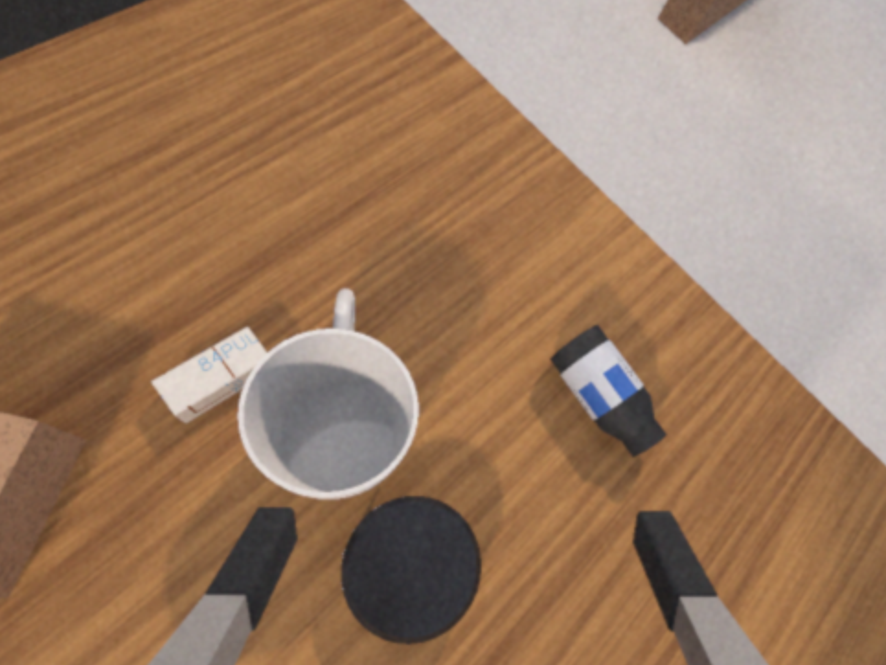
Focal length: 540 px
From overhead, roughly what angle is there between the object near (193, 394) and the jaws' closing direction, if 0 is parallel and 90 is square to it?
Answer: 40 deg
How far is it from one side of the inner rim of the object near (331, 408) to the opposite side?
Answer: 90 millimeters
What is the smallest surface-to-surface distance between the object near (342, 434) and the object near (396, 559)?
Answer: 12 millimeters
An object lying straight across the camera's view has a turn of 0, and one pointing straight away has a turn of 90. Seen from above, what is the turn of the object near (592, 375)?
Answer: 56 deg
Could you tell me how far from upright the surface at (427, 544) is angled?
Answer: 90 deg
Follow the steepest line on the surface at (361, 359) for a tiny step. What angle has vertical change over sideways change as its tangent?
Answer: 85 deg
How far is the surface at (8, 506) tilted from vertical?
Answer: 0 deg
